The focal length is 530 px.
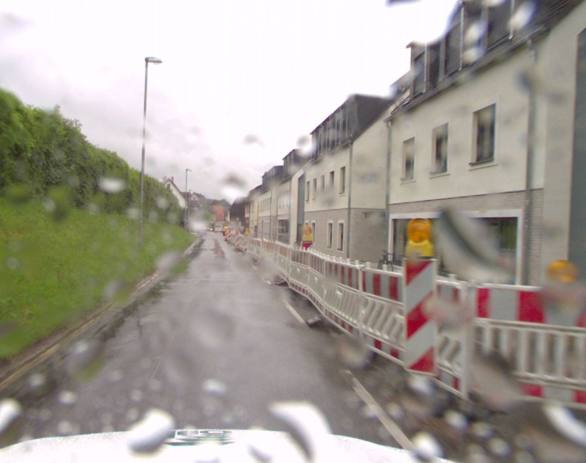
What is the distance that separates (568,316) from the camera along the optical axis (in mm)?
4849

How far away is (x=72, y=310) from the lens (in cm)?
800

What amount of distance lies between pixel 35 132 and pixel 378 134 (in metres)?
16.1

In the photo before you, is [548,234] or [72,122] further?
[72,122]

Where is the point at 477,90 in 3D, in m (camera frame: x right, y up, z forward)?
(4.38, 3.53, 14.70)

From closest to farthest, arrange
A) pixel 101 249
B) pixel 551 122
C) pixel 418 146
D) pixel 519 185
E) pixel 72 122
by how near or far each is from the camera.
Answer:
1. pixel 551 122
2. pixel 519 185
3. pixel 101 249
4. pixel 418 146
5. pixel 72 122

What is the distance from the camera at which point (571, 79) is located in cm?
1187

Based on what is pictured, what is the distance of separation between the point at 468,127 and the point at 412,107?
164 inches

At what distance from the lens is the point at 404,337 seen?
17.1 ft

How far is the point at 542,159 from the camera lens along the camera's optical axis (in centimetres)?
1198

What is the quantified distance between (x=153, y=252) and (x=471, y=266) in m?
12.7

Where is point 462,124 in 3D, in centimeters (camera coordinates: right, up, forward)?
(424, 283, 1544)

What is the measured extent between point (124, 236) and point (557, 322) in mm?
17896

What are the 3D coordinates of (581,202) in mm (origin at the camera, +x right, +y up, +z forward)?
(5628, 603, 12379)

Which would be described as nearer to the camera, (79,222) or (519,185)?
(519,185)

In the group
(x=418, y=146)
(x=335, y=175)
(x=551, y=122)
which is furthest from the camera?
(x=335, y=175)

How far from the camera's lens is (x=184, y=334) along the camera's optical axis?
24.6ft

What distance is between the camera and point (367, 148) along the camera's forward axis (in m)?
26.3

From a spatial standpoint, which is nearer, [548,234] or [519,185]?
[548,234]

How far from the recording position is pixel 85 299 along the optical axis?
29.8ft

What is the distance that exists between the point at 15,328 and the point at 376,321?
4270 mm

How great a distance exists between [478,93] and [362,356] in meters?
11.1

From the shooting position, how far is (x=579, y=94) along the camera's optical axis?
1234 centimetres
